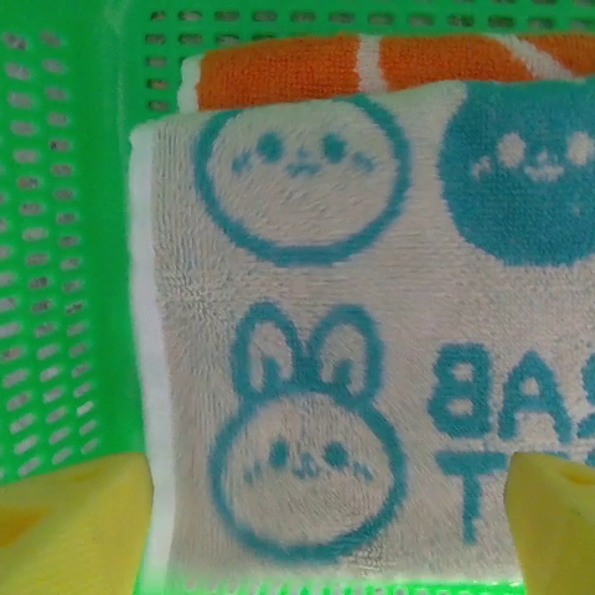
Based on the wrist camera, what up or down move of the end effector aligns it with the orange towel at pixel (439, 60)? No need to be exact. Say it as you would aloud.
up by seven centimetres

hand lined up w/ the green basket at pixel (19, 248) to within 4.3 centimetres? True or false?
false

